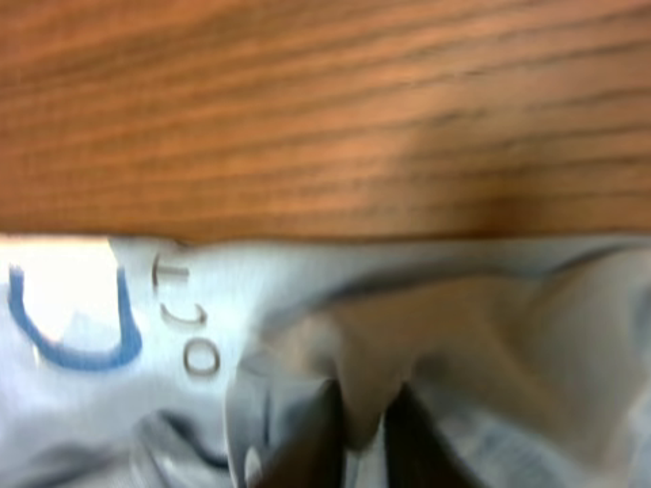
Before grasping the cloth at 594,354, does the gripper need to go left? nope
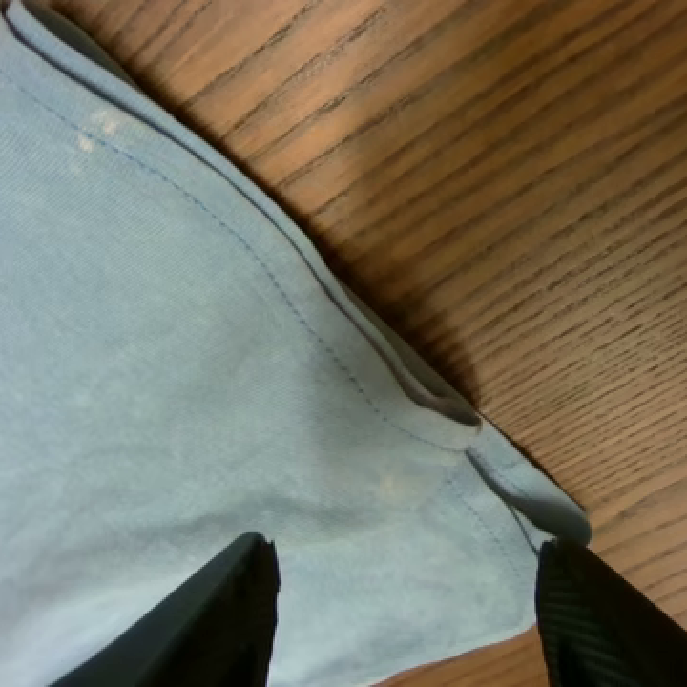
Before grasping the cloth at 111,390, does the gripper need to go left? yep
